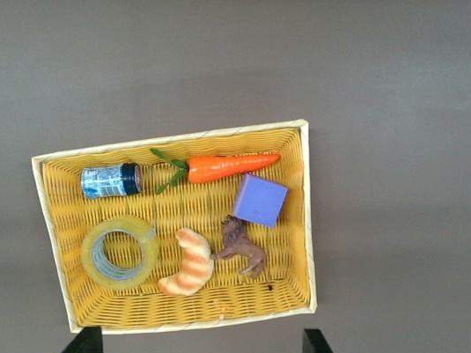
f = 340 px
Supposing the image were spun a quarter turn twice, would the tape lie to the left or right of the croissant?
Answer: right
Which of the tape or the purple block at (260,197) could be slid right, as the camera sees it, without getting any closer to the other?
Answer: the purple block
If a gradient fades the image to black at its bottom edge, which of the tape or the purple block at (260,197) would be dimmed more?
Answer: the tape
